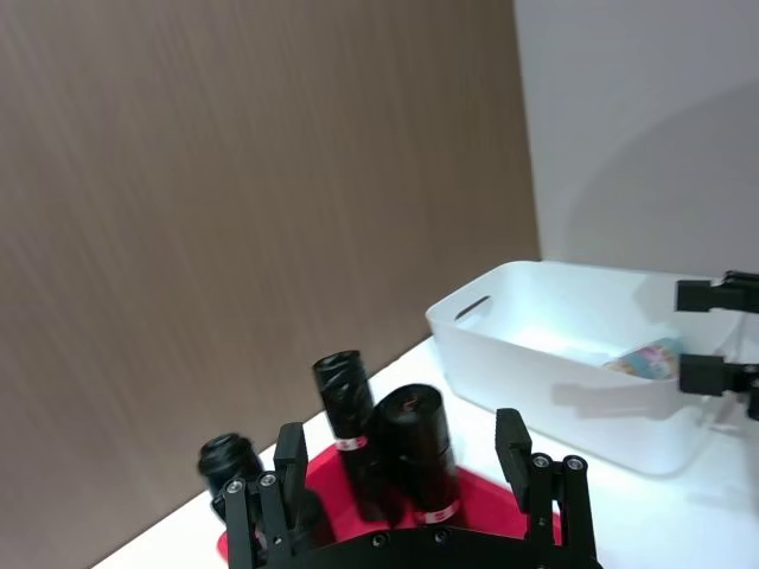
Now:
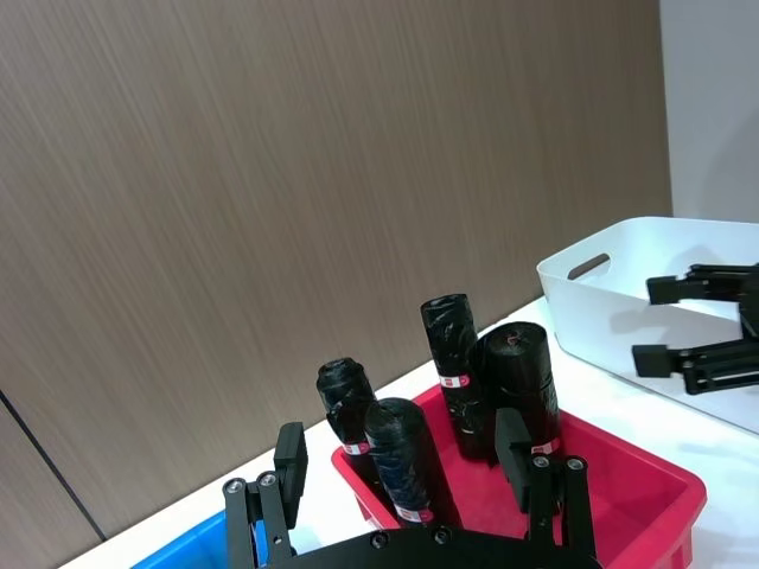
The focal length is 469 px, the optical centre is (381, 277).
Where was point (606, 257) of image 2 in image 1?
[488, 298]
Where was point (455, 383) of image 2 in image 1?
[352, 445]
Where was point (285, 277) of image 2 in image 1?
[159, 335]
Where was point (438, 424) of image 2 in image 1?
[333, 489]
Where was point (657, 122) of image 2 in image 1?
[526, 171]
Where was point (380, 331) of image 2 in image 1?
[269, 385]
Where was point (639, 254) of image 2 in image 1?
[519, 297]
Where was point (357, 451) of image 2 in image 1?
hidden
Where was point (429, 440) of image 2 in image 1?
[328, 528]
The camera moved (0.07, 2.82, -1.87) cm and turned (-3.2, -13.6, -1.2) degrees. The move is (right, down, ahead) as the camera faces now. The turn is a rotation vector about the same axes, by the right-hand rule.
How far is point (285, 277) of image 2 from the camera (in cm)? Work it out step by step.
In image 1: (159, 335)
Lens distortion: small
Without the rotation = (159, 335) rotated by (3.2, 13.6, 1.2) degrees = (284, 302)
Parallax in y = 302 - 277 = 25 px
Pixels from centre = 302 - 277 = 25 px
Depth = (focal length * move down - pixels from centre * move ahead) / parallax = (469 * 2.82 - 25 * (-1.87)) / 25 = (1322.58 - (-46.75)) / 25 = 1369.33 / 25 = 54.8 cm
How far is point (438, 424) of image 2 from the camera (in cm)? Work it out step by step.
In image 1: (333, 489)
Lens distortion: small
Without the rotation = (333, 489) rotated by (3.2, 13.6, 1.2) degrees = (441, 459)
Parallax in y = 459 - 424 = 35 px
Pixels from centre = 459 - 277 = 182 px
Depth = (focal length * move down - pixels from centre * move ahead) / parallax = (469 * 2.82 - 182 * (-1.87)) / 35 = (1322.58 - (-340.34)) / 35 = 1662.92 / 35 = 47.5 cm
